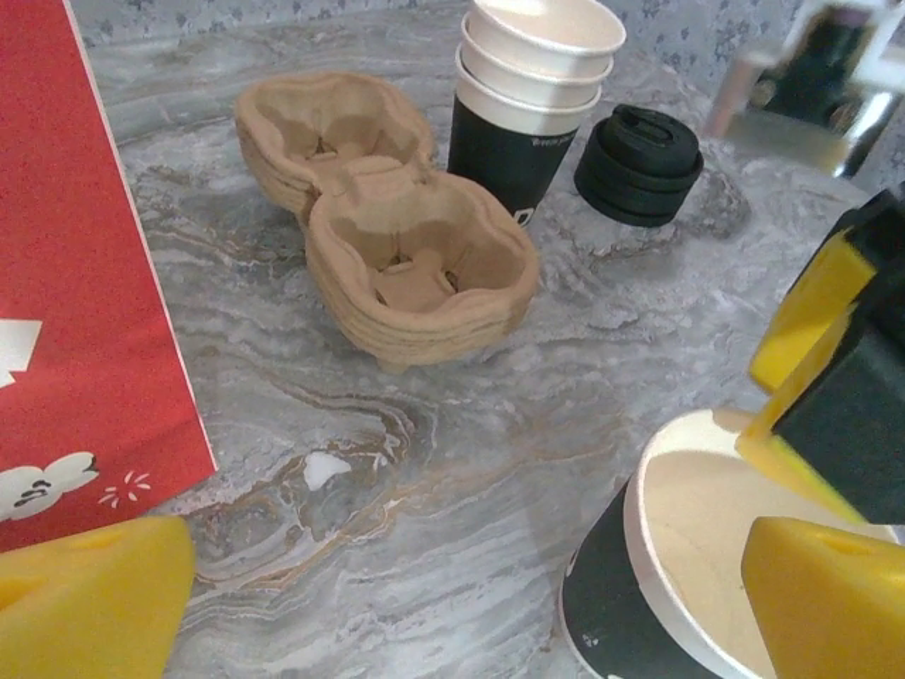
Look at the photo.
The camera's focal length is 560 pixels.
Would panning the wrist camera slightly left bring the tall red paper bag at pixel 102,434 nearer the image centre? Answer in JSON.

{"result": "yes"}

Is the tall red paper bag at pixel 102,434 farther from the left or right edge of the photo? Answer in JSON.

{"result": "right"}

